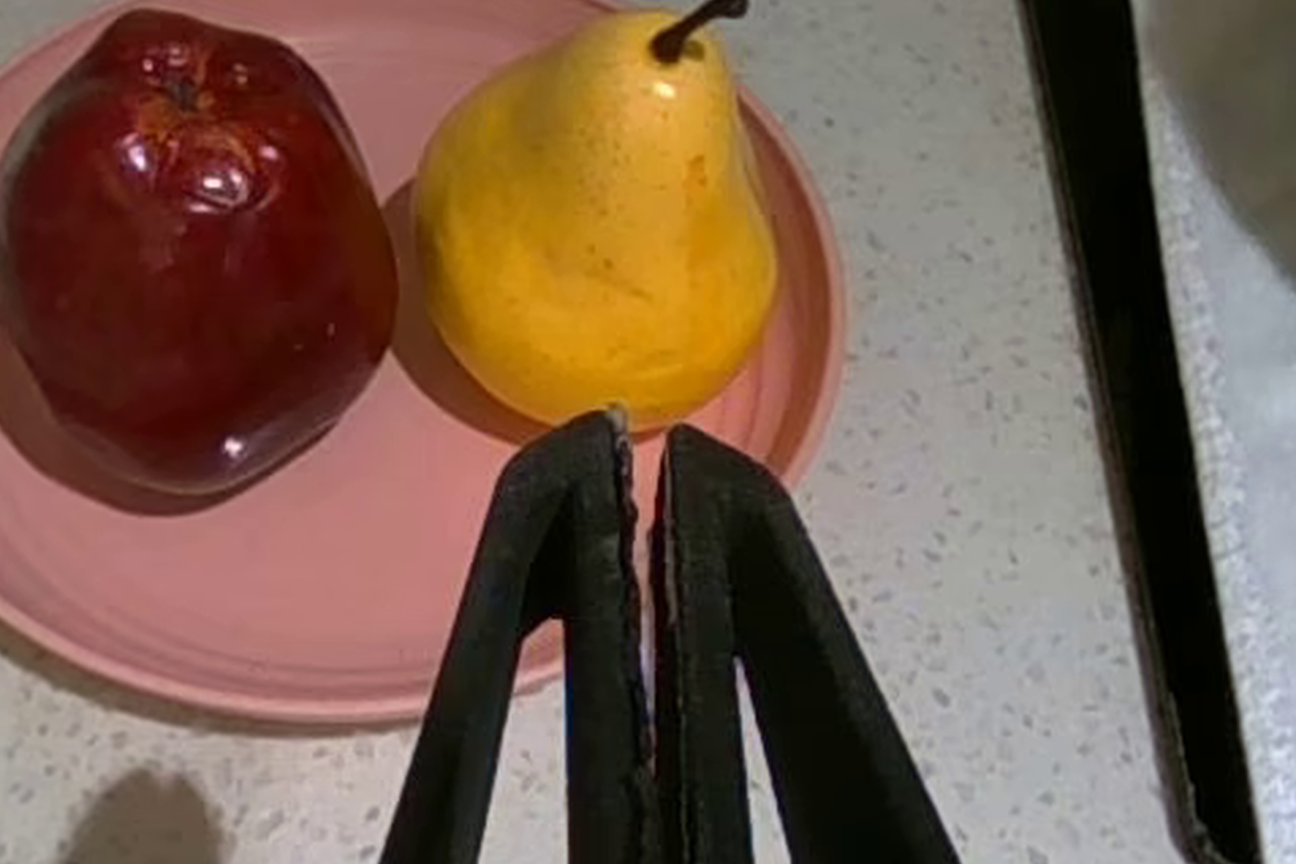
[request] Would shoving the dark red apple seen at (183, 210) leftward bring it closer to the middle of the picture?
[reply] No
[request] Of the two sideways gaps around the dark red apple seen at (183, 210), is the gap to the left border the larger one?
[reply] No
